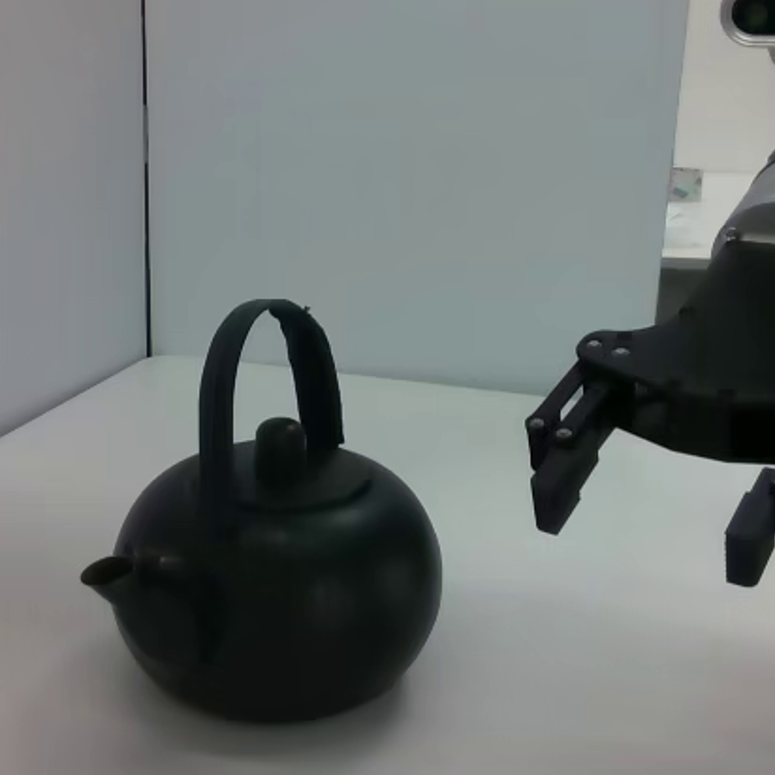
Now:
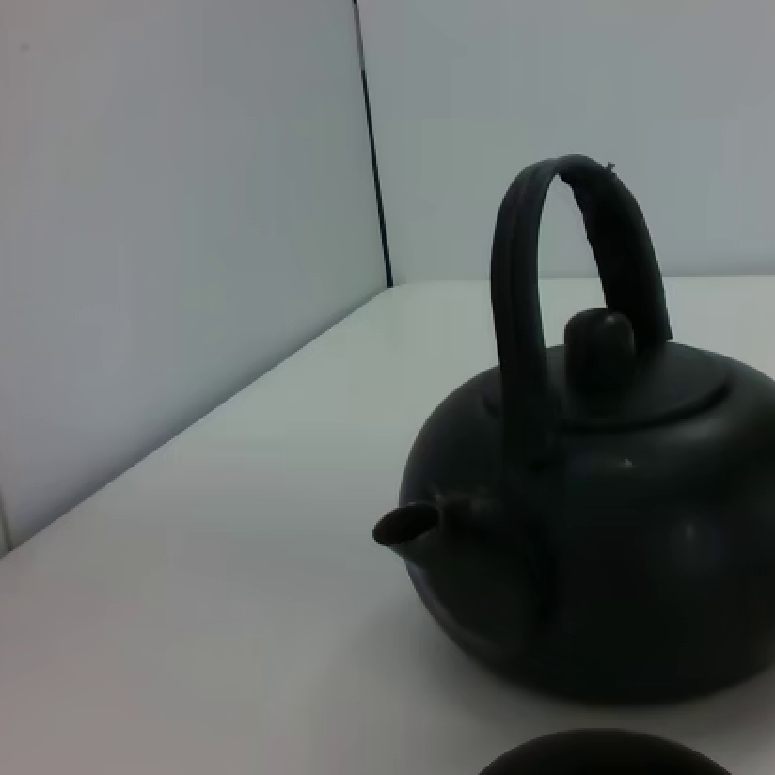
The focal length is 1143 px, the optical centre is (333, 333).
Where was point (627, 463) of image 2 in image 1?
[285, 537]
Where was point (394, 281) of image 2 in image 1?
[152, 352]
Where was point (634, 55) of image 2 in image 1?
[377, 187]
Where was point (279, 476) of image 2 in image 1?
[21, 522]
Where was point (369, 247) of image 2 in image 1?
[135, 317]
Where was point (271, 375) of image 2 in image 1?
[28, 427]
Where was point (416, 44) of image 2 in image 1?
[197, 146]
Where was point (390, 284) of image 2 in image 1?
[148, 355]
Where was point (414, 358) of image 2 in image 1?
[160, 424]
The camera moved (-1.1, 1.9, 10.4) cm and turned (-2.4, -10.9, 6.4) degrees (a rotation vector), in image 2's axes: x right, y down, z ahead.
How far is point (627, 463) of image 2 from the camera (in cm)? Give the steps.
In image 1: (285, 537)
Lens distortion: small
Corrected for the turn = (285, 537) rotated by (2.4, 10.9, -6.4) degrees = (524, 482)
Disparity in x = 524 - 627 = -103 px
Pixels from centre = 524 - 333 = 191 px
Depth = (focal length × move right - pixels from centre × move ahead) / disparity = (1143 × (-1.1) - 191 × 10.4) / (-103) = (-1257.3 - 1986.4) / (-103) = -3243.7 / (-103) = 31.5 cm
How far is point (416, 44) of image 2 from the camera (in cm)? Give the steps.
In image 1: (197, 146)
Lens distortion: small
Corrected for the turn = (197, 146) rotated by (2.4, 10.9, -6.4) degrees = (392, 102)
Disparity in y = 102 - 44 = 58 px
Pixels from centre = 102 - 333 = -231 px
Depth = (focal length × move down - pixels from centre × move ahead) / disparity = (1143 × 1.9 - (-231) × 10.4) / 58 = (2171.7 - (-2402.4)) / 58 = 4574.1 / 58 = 78.9 cm
